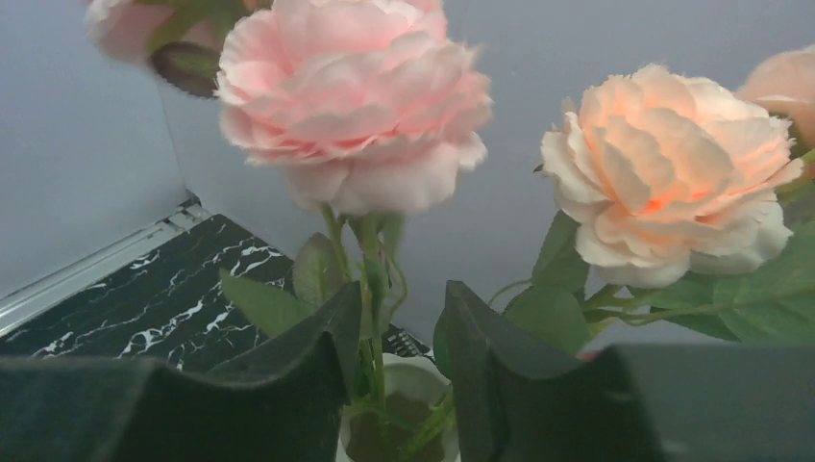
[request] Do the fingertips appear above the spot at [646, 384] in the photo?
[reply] Yes
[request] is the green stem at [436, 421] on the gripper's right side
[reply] Yes
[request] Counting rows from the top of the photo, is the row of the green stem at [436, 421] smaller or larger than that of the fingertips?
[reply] Larger
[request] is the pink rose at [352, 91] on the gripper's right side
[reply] No
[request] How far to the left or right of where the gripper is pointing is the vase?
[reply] 0.005 meters right
